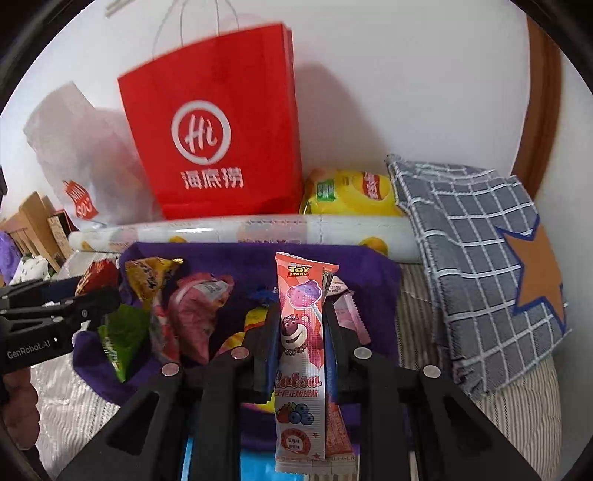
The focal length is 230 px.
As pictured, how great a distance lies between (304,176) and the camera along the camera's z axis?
0.38m

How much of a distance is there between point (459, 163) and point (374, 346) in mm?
373

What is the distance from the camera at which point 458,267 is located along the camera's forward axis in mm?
189

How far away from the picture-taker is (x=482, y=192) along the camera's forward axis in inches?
10.33

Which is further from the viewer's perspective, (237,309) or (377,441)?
(237,309)

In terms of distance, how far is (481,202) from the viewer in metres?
0.26

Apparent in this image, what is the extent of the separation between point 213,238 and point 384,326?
21.4 cm

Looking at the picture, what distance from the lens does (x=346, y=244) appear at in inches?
9.96

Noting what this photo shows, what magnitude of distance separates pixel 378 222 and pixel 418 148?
19.4cm

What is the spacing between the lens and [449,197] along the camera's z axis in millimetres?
264

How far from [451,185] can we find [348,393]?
32.9 centimetres

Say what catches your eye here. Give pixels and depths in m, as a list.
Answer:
- purple felt bin [371,266]: 0.231 m

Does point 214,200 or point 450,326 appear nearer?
point 450,326

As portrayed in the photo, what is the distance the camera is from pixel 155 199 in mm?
336

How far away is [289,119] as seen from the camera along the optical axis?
20.8 centimetres

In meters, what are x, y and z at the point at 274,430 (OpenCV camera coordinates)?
(-0.022, 0.142, 0.140)

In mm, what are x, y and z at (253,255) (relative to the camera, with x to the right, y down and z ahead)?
(-55, 4, 262)

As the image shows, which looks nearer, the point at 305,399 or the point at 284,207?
the point at 305,399
